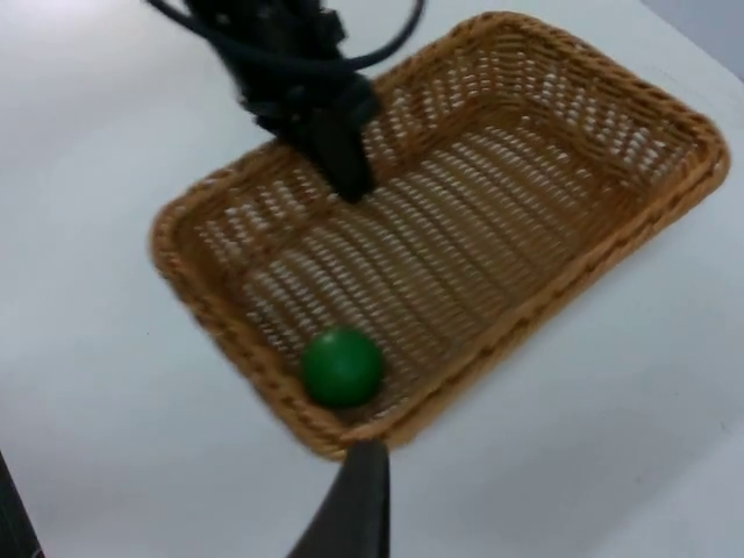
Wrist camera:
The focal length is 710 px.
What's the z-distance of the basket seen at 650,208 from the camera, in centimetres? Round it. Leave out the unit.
43

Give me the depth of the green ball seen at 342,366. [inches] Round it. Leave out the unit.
18

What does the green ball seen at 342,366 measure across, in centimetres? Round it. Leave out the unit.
6

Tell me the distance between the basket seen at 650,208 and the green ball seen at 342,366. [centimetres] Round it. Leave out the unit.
21

